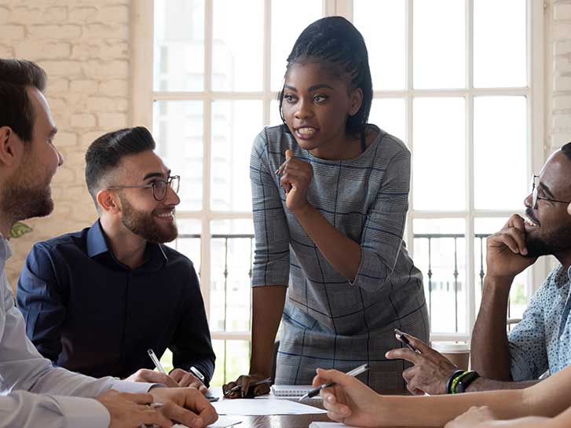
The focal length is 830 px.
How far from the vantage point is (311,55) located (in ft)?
6.55

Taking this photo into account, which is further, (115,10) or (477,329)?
(115,10)

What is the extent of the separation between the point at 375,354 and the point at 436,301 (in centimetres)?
256

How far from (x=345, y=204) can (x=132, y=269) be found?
27.4 inches

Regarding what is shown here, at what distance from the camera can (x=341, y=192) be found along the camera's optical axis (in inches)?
81.9

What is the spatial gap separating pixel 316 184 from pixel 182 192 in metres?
2.41

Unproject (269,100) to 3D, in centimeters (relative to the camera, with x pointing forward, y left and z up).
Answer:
(436, 8, 60)

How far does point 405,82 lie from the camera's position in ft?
14.1

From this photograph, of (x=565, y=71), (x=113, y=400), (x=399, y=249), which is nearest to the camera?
(x=113, y=400)

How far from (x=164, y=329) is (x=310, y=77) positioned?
875 mm

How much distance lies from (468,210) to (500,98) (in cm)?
60

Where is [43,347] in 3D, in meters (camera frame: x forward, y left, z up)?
(2.14, 0.62, -0.34)

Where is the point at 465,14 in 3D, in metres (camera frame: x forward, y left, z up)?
(4.25, -0.93, 1.03)

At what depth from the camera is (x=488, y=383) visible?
5.56ft

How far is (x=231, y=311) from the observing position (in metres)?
4.56

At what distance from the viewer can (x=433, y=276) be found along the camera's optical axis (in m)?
4.59

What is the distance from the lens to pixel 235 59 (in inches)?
175

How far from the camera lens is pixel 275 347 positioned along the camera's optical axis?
8.28 feet

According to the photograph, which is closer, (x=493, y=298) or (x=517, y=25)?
(x=493, y=298)

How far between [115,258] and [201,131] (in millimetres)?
2124

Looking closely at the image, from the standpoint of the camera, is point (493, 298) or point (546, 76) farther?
point (546, 76)

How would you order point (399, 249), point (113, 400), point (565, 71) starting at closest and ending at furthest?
point (113, 400), point (399, 249), point (565, 71)

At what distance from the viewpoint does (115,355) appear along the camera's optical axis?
90.3 inches
